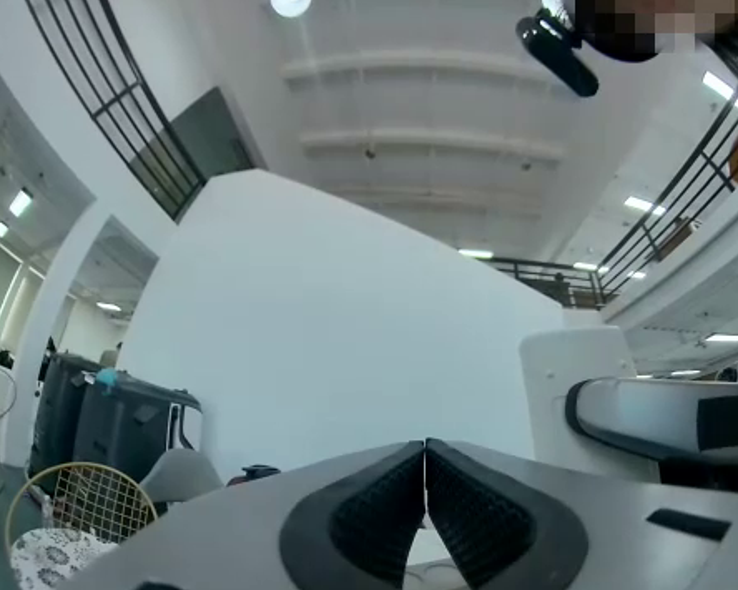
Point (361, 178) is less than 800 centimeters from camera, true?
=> yes
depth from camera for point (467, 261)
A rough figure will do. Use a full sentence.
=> From the lens, point (467, 261) is about 190 centimeters away.
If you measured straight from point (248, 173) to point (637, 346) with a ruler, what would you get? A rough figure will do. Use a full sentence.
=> The vector from point (248, 173) to point (637, 346) has a length of 700 centimeters.
